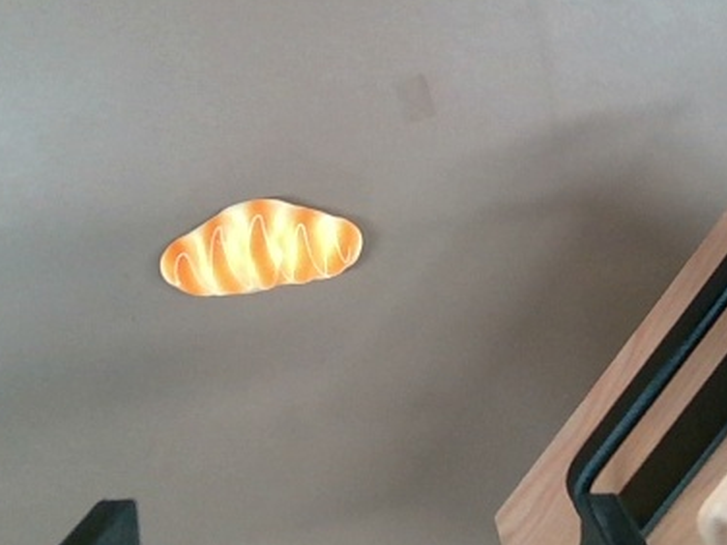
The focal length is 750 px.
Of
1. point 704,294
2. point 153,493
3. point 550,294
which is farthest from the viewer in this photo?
point 153,493

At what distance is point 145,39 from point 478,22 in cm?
22.3

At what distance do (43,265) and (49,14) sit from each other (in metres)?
0.171

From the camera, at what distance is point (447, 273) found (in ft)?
1.775

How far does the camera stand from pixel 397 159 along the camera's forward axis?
0.521 meters

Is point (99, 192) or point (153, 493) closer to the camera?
point (99, 192)

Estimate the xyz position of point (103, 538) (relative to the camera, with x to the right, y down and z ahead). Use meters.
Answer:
(-0.045, 0.046, 0.136)

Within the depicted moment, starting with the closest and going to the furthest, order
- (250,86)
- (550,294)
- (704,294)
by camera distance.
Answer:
(704,294) < (250,86) < (550,294)

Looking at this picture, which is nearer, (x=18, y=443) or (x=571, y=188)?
(x=571, y=188)

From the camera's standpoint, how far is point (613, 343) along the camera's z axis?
55.5 cm

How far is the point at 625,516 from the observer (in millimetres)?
134

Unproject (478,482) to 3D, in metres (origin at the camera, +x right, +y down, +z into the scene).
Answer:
(0.090, 0.161, 0.583)

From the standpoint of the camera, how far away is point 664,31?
498 mm

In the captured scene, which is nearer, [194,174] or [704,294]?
[704,294]

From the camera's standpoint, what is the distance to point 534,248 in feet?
1.760

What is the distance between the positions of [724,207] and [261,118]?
338mm

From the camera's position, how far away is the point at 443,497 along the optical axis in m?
0.586

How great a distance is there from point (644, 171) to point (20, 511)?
1.727ft

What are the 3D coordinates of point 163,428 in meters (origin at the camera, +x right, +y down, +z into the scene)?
(-0.147, 0.114, 0.571)

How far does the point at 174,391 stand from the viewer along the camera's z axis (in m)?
0.563

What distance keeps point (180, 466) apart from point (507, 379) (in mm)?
253

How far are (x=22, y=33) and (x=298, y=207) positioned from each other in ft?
0.701

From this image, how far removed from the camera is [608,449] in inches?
11.27
